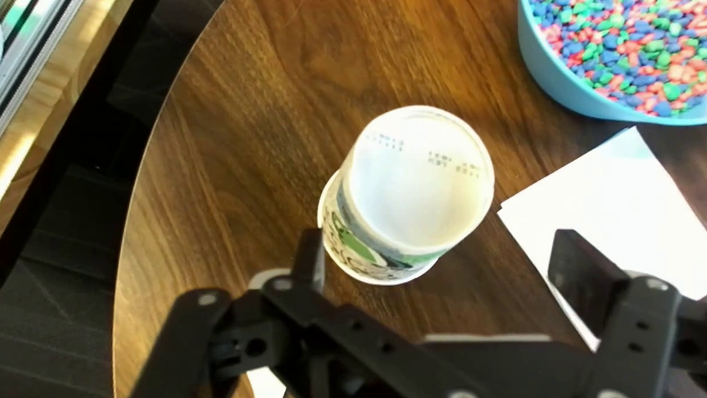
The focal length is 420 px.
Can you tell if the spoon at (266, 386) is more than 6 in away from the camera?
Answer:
yes
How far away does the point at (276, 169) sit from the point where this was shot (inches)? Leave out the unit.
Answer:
11.1
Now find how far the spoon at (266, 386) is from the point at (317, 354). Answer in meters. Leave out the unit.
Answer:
0.177
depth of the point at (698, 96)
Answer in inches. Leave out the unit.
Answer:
10.5
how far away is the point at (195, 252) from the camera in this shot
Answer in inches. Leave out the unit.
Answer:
10.6
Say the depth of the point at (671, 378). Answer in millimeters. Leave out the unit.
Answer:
273
